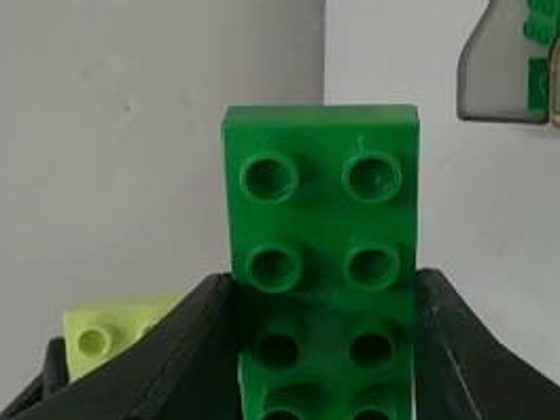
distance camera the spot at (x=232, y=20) 83.5 centimeters
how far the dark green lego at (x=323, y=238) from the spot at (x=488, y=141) 43.5 centimeters
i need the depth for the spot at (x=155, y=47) 80.8 centimeters
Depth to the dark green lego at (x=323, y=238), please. 13.8 centimeters
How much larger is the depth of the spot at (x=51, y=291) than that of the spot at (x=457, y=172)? 20.8 centimeters
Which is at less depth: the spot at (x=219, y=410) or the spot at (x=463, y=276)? the spot at (x=219, y=410)
